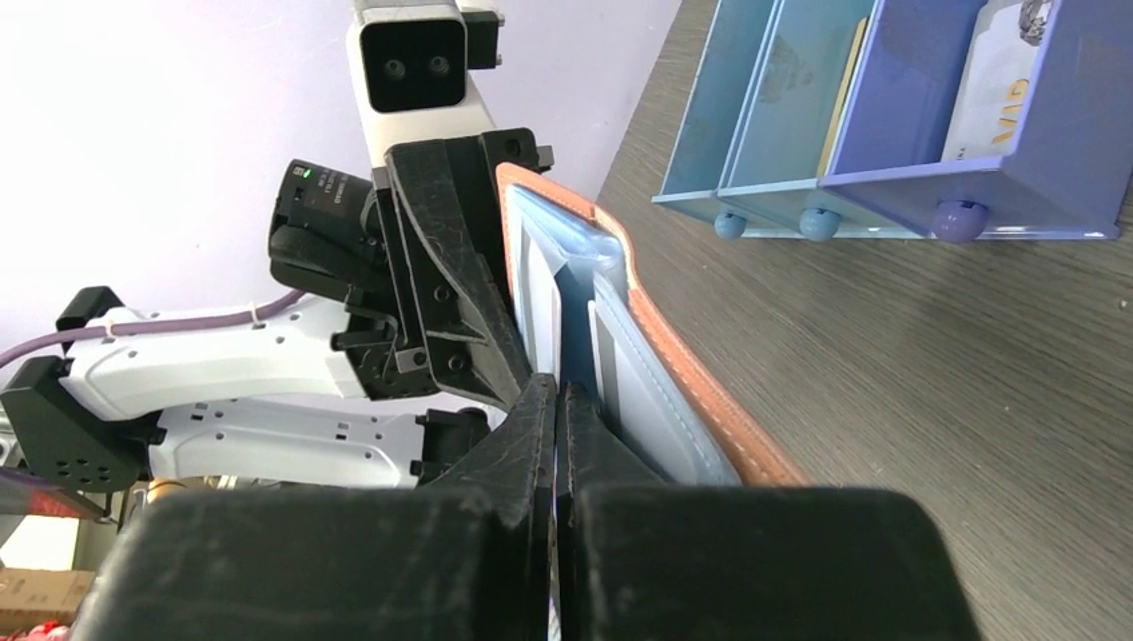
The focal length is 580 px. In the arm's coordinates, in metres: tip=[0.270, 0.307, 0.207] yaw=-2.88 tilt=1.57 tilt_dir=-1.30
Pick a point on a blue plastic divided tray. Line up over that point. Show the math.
Blue plastic divided tray: pixel (1040, 192)
Spot straight below the gripper: (1003, 515)
Offset right in the picture ≈ 0.080 m
Offset up in the picture ≈ 0.073 m
Picture right, in the arm's axes = (cos(yaw), sin(yaw)) = (cos(-2.88), sin(-2.88)) = (-0.966, -0.259)
Picture up, in the arm's axes = (-sin(yaw), cos(yaw)) = (0.259, -0.966)
Move = offset right * picture right + offset up * picture up = 0.080 * (-0.966, -0.259) + 0.073 * (0.259, -0.966) = (-0.058, -0.091) m
New position = tip + move = (0.270, 0.307) + (-0.058, -0.091) = (0.212, 0.216) m
Length of the move = sqrt((-0.058)^2 + (-0.091)^2) = 0.108 m
Lined up already (within 0.02 m)? 0.108 >= 0.02, so no
